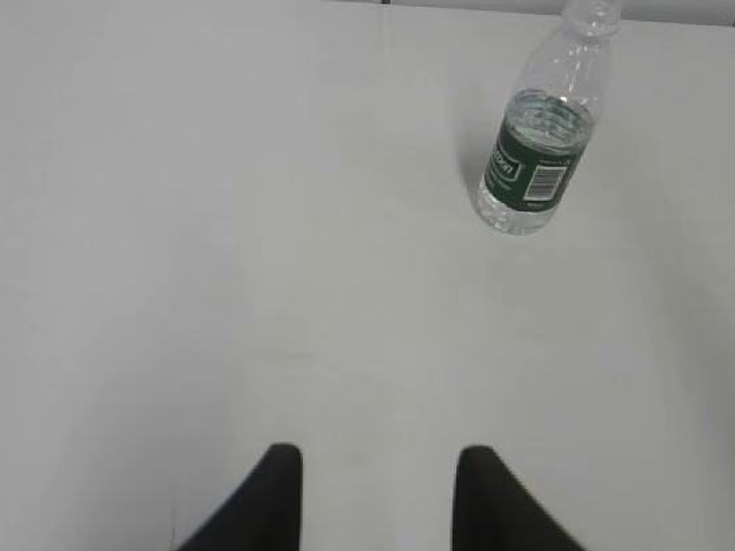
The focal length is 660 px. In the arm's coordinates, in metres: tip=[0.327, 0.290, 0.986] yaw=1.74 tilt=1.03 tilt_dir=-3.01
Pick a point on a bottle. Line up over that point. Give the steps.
Bottle: pixel (535, 152)
Where the gripper would land: below the picture
Error right in the picture ≈ 0.109 m
Error up in the picture ≈ 0.285 m
Picture right, in the arm's axes = (cos(yaw), sin(yaw)) = (cos(1.74), sin(1.74)) = (-0.168, 0.986)
Picture up, in the arm's axes = (-sin(yaw), cos(yaw)) = (-0.986, -0.168)
Move = error right * picture right + error up * picture up = 0.109 * (-0.168, 0.986) + 0.285 * (-0.986, -0.168) = (-0.299, 0.060) m
Target = tip + move = (0.327, 0.290) + (-0.299, 0.060) = (0.028, 0.350) m
Distance to move = sqrt((-0.299)^2 + 0.060^2) = 0.305 m
Already lined up (within 0.02 m)? 0.305 >= 0.02, so no
